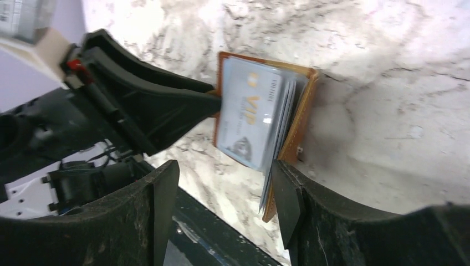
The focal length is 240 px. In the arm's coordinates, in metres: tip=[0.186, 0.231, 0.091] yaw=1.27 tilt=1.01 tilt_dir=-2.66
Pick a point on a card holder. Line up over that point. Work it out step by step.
Card holder: pixel (297, 134)
Spot straight below the gripper: (286, 145)
Error right in the picture ≈ 0.005 m
Error up in the picture ≈ 0.009 m
Picture right, in the arm's axes = (cos(yaw), sin(yaw)) = (cos(1.27), sin(1.27)) = (0.296, 0.955)
Picture up, in the arm's axes = (-sin(yaw), cos(yaw)) = (-0.955, 0.296)
Move = error right * picture right + error up * picture up = 0.005 * (0.296, 0.955) + 0.009 * (-0.955, 0.296) = (-0.007, 0.007) m
New position = tip + move = (0.186, 0.231) + (-0.007, 0.007) = (0.179, 0.238) m
Distance to move = sqrt((-0.007)^2 + 0.007^2) = 0.010 m
Lined up to begin with (within 0.02 m)? 0.010 < 0.02, so yes
